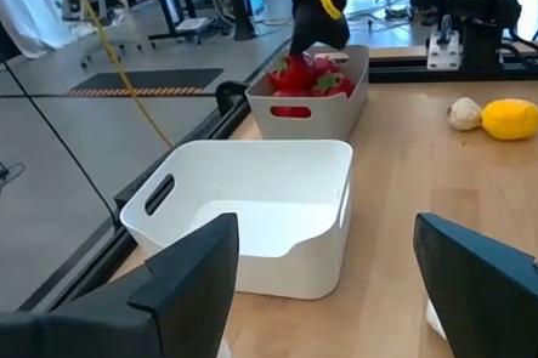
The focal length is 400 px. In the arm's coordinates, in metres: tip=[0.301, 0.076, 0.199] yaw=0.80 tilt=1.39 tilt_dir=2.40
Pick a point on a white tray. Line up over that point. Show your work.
White tray: pixel (249, 206)
Going straight down, the gripper lands: below the picture
Gap right in the picture ≈ -0.094 m
Gap up in the picture ≈ 0.282 m
Picture right, in the arm's axes = (cos(yaw), sin(yaw)) = (cos(0.80), sin(0.80)) = (0.697, 0.717)
Picture up, in the arm's axes = (-sin(yaw), cos(yaw)) = (-0.717, 0.697)
Move = gap right × picture right + gap up × picture up = -0.094 × (0.697, 0.717) + 0.282 × (-0.717, 0.697) = (-0.268, 0.129) m
New position = tip + move = (0.301, 0.076) + (-0.268, 0.129) = (0.033, 0.205) m
Distance to move = √((-0.268)² + 0.129²) = 0.297 m
Lined up already (within 0.02 m)? 0.297 ≥ 0.02, so no
